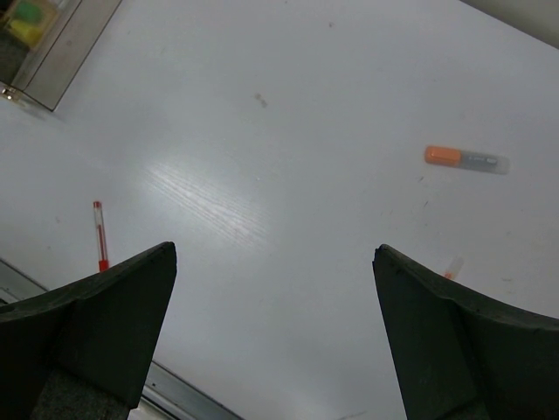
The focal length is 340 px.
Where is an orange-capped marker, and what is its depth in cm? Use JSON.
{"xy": [438, 155], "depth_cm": 48.5}
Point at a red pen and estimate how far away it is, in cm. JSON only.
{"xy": [98, 210], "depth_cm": 48.3}
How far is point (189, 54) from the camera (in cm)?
52.7
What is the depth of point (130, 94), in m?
0.52
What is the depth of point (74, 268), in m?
0.47
